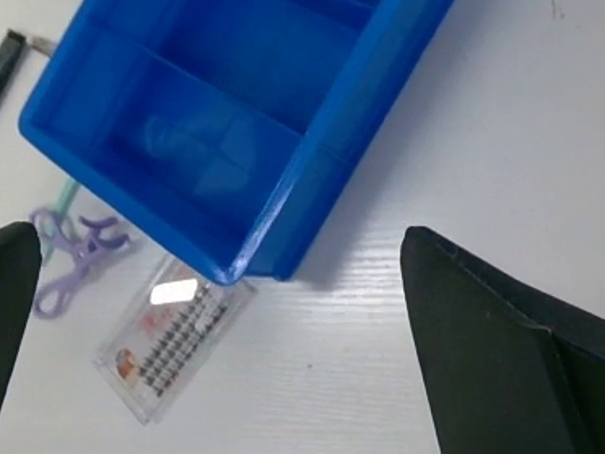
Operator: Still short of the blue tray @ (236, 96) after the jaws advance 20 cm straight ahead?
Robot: Yes
